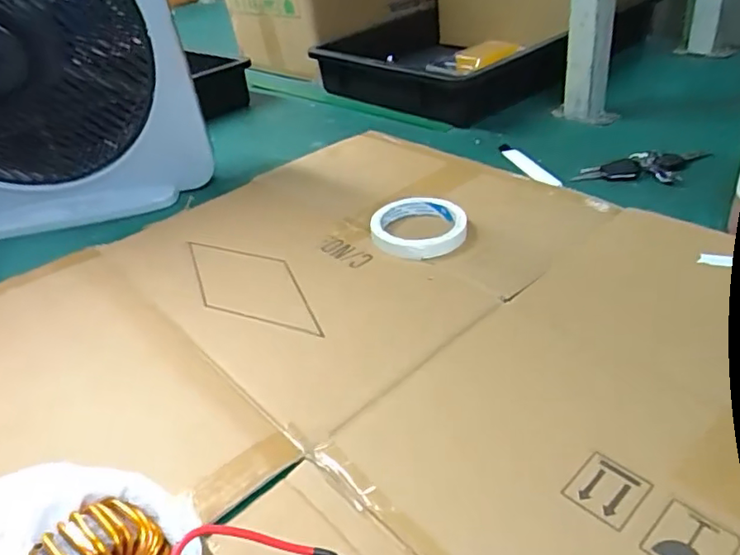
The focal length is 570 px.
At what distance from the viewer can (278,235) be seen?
608mm

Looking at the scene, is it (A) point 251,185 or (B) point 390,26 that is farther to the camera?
(B) point 390,26

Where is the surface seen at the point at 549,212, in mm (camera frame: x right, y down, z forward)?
(183, -66, 583)

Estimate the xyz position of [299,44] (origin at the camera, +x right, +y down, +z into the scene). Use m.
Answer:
(-0.134, -0.443, 1.087)

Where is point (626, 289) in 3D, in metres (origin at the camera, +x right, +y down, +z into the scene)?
(0.209, 0.010, 0.467)

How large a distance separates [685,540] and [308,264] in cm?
37.8

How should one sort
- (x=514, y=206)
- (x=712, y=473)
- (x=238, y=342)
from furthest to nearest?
1. (x=514, y=206)
2. (x=238, y=342)
3. (x=712, y=473)

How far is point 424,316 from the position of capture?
481 millimetres

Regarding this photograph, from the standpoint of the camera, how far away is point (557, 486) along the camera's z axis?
334 mm

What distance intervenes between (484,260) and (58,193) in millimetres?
532

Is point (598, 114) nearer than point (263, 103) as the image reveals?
Yes

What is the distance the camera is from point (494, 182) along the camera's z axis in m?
0.662

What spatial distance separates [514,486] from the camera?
33.8 centimetres

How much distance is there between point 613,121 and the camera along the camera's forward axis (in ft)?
2.565

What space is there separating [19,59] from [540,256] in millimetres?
579

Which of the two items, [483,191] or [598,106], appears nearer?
[483,191]

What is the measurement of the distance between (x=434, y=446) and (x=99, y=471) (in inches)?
7.71

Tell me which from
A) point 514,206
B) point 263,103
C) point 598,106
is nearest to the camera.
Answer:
point 514,206

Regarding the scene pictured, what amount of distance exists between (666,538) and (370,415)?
0.190 m

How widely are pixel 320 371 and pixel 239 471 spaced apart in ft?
0.332

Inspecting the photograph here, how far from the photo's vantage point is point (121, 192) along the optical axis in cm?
71.5

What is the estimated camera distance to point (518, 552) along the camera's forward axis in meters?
0.308

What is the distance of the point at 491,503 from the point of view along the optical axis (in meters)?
0.331
